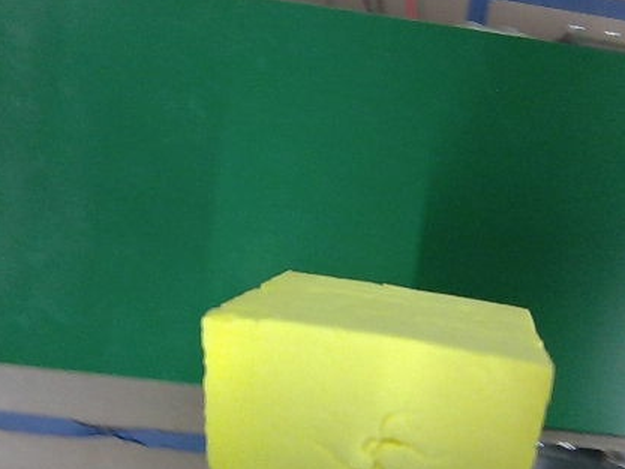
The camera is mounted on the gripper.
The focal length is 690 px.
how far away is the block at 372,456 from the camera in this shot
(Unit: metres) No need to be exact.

About 0.12 m from the camera.

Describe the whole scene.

A yellow block with slightly worn edges and a mark on its front face fills the lower middle of the view. Behind it is a large, flat green surface, with a paler surface and strips of blue beyond its edges. The background is somewhat blurry.

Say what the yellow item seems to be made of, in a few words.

Soft foam or sponge

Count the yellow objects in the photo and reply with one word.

One

